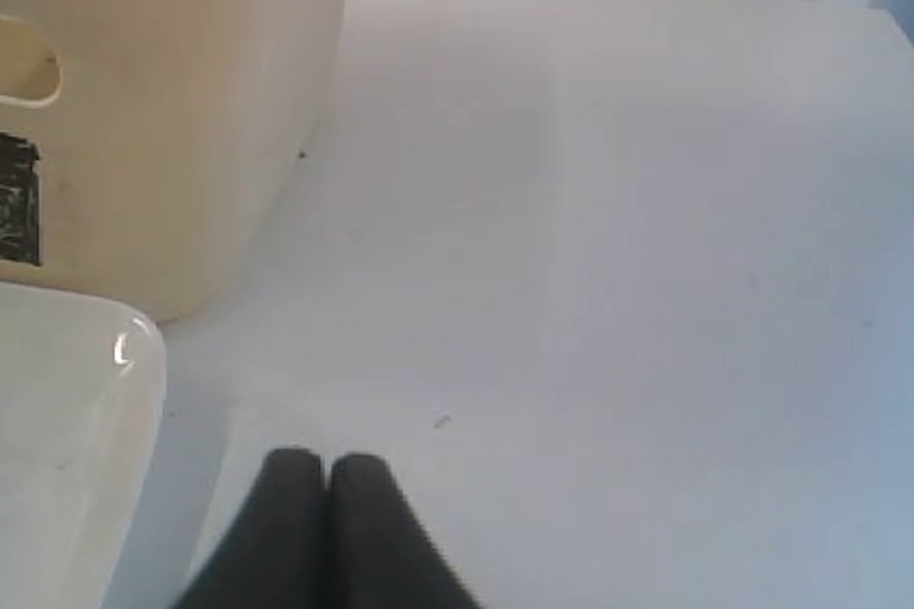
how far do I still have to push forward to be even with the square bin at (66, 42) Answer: 20.0 centimetres.
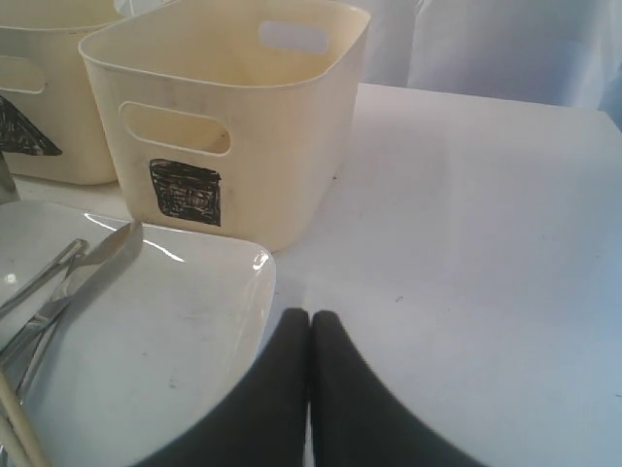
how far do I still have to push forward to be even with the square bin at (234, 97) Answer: 19.4 centimetres.
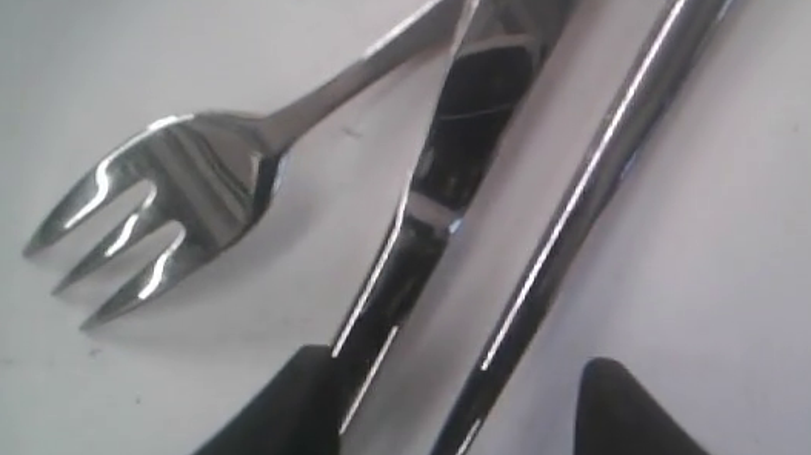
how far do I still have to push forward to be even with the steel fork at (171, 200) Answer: 3.9 centimetres.
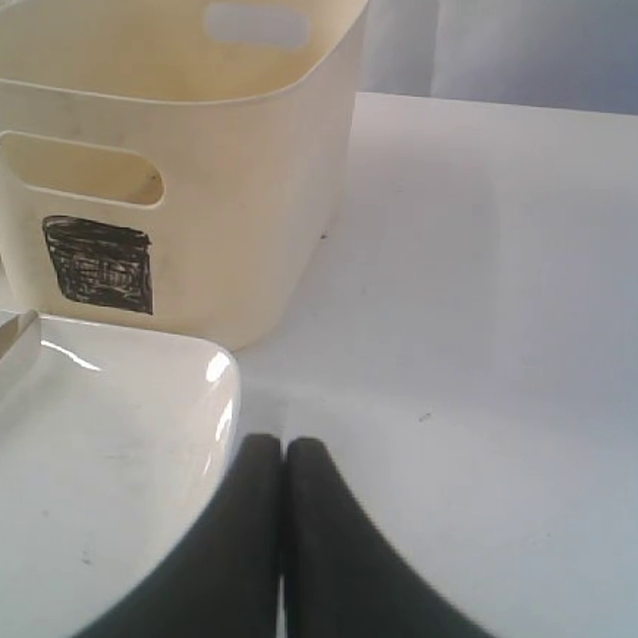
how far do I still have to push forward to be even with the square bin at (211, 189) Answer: 21.0 centimetres.
